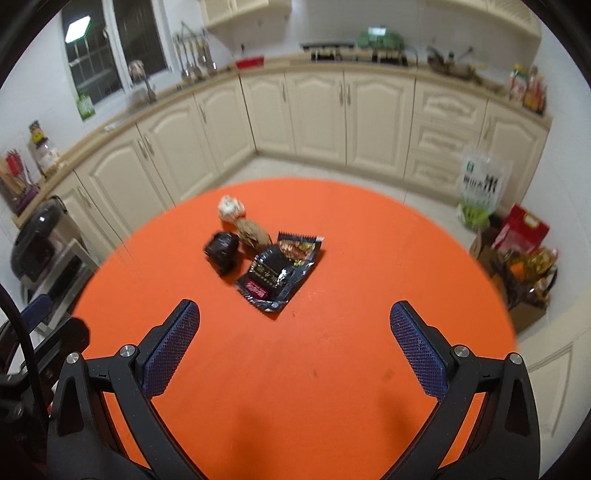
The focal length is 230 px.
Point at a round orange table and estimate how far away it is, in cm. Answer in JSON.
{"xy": [332, 369], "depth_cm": 15.8}
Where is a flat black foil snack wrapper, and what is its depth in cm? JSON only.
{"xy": [280, 271], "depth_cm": 21.8}
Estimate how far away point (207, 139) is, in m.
1.369
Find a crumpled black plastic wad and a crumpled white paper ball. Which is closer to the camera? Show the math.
Crumpled black plastic wad: at (222, 251), depth ≈ 22.2 cm
Crumpled white paper ball: at (230, 209), depth ≈ 27.4 cm
Compare the depths: 22.2 < 27.4
Closer to the camera: crumpled black plastic wad
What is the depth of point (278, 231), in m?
0.267
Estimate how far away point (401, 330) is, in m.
0.094
